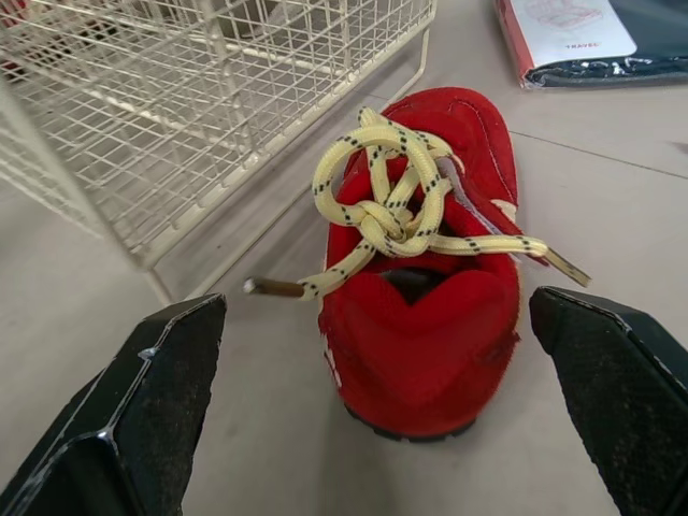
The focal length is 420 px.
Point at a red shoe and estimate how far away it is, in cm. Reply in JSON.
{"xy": [416, 319], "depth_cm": 10.2}
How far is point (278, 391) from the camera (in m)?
0.135
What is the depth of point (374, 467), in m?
0.119
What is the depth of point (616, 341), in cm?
7.0
